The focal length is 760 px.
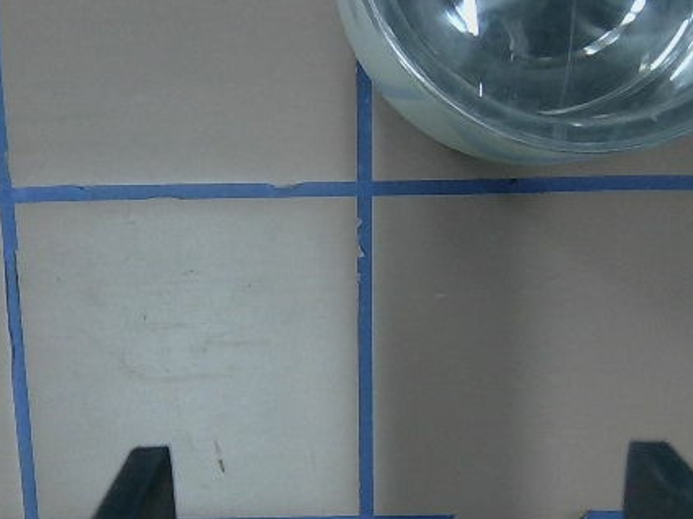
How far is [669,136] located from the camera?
36.7cm

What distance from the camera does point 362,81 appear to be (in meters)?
0.499

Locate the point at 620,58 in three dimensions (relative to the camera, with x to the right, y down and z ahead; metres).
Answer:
(0.152, -0.112, 0.428)

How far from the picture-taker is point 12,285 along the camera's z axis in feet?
1.645

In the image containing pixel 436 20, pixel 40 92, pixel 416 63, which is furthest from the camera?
pixel 40 92

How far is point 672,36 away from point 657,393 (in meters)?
0.238

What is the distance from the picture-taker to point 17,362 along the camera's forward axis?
0.505 meters

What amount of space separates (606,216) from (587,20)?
0.137 meters

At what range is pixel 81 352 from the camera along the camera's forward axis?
0.505m

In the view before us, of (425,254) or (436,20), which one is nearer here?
(436,20)

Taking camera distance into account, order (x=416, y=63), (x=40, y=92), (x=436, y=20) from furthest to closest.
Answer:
(x=40, y=92) → (x=436, y=20) → (x=416, y=63)

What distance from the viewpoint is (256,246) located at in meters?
0.504

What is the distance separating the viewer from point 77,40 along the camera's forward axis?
0.492m

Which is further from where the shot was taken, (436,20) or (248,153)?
(248,153)

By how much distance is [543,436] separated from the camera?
516mm

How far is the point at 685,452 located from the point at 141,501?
0.489m

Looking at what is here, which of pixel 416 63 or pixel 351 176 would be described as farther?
pixel 351 176

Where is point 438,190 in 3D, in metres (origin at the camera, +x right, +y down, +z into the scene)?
(0.061, -0.045, 0.505)

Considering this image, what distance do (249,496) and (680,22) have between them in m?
0.394

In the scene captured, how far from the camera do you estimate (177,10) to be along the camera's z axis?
493mm

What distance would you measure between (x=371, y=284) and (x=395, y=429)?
10.1cm

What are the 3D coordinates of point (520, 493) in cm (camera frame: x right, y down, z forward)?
(11.9, 16.1, 51.7)

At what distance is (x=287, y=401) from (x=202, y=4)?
0.878 feet
